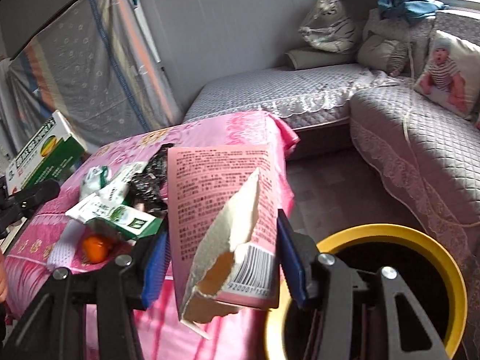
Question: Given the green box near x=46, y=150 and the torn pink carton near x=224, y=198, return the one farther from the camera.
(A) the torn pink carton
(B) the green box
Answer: (B) the green box

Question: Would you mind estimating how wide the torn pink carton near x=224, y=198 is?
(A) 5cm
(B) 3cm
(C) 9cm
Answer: (A) 5cm

